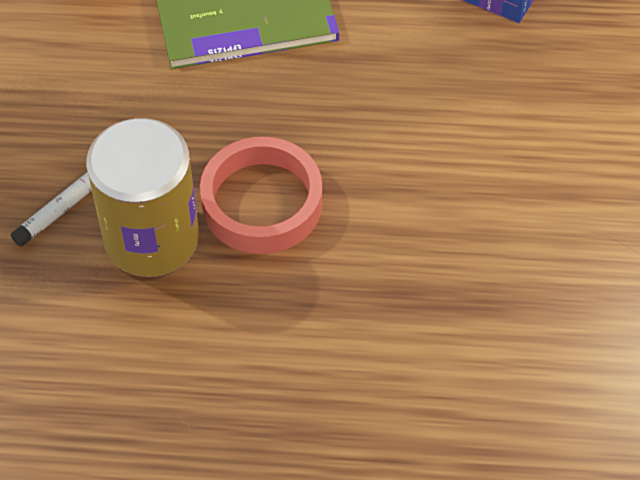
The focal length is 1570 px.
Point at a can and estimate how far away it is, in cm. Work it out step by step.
Position in the image: (144, 196)
Edge pixels: (96, 207), (192, 187)
Size in pixels = √((192 - 96)² + (207 - 187)²) = 98 px
True size ≈ 7.1 cm
Depth = focal length · true size / size in pixels = 1570 · 7.1 / 98 = 113.7 cm
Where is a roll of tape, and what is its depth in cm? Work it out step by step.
Position in the image: (254, 156)
Edge pixels: (201, 195), (321, 195)
Size in pixels = 321 - 201 = 120 px
True size ≈ 9.3 cm
Depth = focal length · true size / size in pixels = 1570 · 9.3 / 120 = 121.7 cm
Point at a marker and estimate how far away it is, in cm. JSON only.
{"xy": [52, 211], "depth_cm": 121.8}
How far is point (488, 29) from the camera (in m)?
1.33
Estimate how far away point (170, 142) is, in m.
1.13
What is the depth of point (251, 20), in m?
1.32
